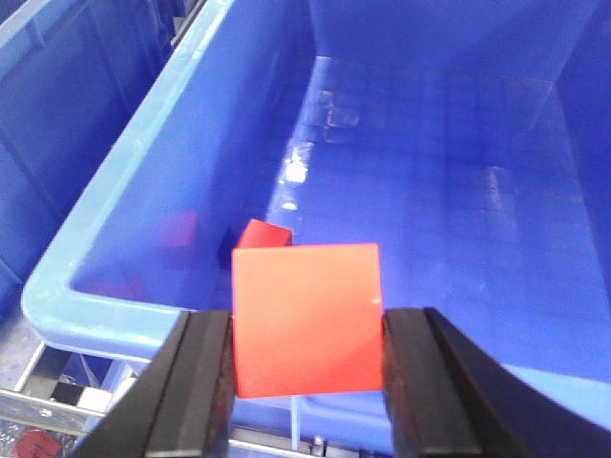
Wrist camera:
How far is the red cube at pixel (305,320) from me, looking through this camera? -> 10.5 cm
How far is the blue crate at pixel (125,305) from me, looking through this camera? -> 19.0 cm
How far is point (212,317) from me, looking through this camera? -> 10.6 cm
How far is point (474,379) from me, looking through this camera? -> 7.8 cm
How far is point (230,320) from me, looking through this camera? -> 10.7 cm
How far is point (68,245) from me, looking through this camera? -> 20.9 cm
